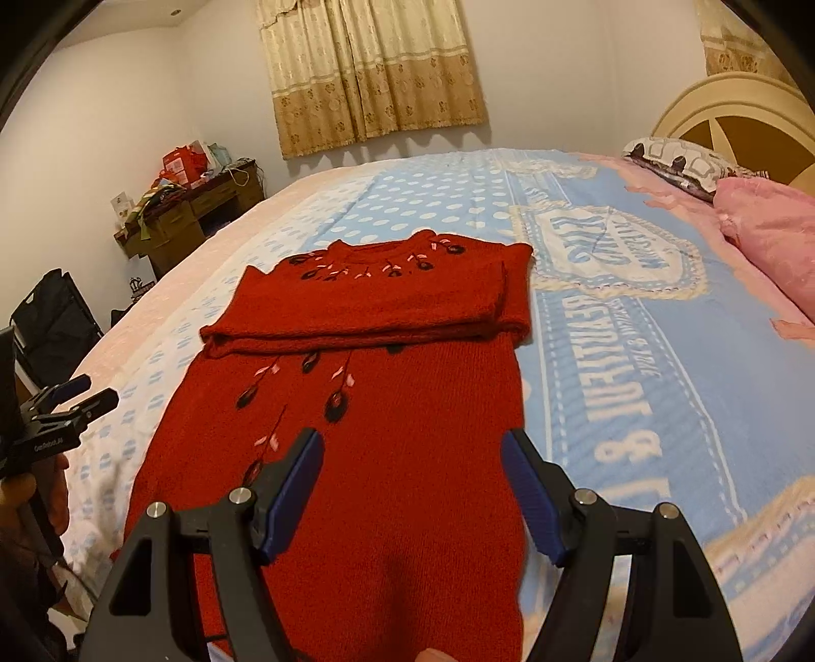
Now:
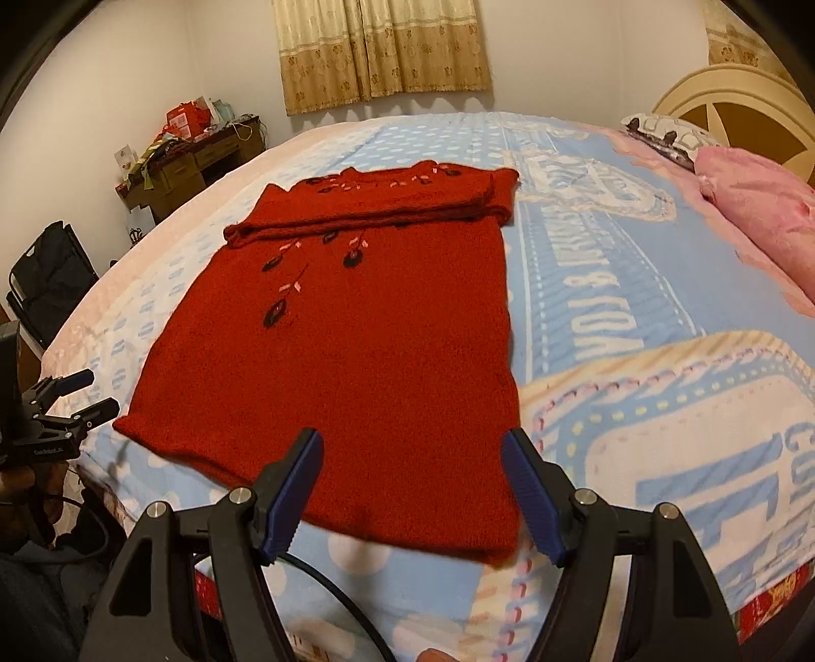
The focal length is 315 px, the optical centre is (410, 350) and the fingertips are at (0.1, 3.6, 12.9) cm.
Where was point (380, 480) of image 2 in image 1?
out of view
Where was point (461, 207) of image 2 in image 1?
[467, 324]
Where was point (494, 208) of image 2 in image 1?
[508, 323]
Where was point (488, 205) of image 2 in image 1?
[501, 319]
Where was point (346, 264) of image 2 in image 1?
[328, 414]
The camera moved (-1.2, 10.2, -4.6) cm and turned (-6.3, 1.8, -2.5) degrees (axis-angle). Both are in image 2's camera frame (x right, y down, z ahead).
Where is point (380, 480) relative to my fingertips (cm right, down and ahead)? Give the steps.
Match in image 1: out of view, so can't triangulate
Depth by eye: about 14.4 cm
Right of the camera: about -1.5 cm
Down from the camera: about 6.4 cm
Offset = (right, down, depth) - fingertips = (-1.5, 6.4, 14.4) - (0.1, 3.6, 12.9) = (-1.6, 2.8, 1.5) cm
Between the fingers? no
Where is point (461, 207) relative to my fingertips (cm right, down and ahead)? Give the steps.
Match in image 1: (467, 324)
Lens distortion: too large to triangulate
Depth by eye: about 30.7 cm
Right of the camera: about 5.4 cm
Down from the camera: about -15.2 cm
Offset = (right, down, depth) - fingertips = (5.4, -15.2, 30.7) - (0.1, 3.6, 12.9) = (5.3, -18.8, 17.8) cm
Between the fingers? no
